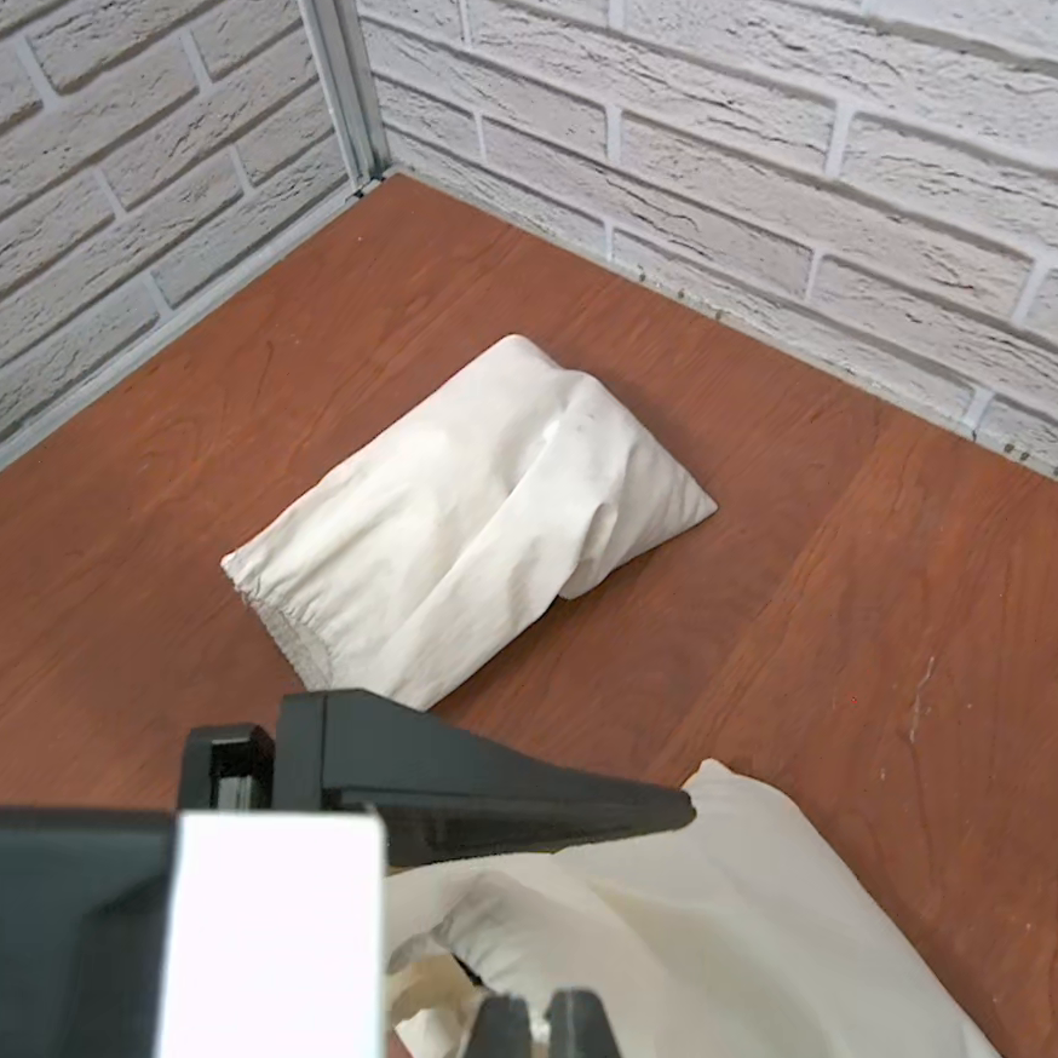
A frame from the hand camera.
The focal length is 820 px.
> What length does the cloth near (517,486) have?
Roughly 24.5 cm at its longest.
> Please work out how wide the cloth near (517,486) is.
14.1 cm or so.
> Say the depth of the cloth near (517,486).
The cloth near (517,486) sits about 47.5 cm away.
